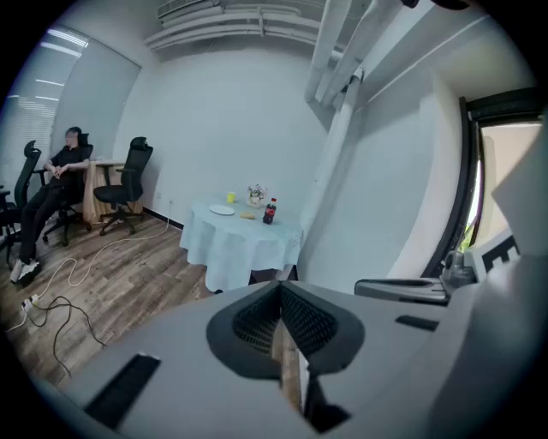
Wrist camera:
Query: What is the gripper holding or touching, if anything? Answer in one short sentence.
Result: The gripper doesn't appear to be holding anything.
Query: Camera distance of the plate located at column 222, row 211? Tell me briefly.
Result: About 73.8 centimeters from the camera.
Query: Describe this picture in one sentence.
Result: A wide-angle view past a gripper shows a room with a wooden-look floor, a small cloth-covered table with a few items on it, and a person sitting in an office chair on the left.
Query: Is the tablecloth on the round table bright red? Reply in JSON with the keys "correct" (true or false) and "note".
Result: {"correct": false, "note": "The tablecloth is pale blue, not bright red."}
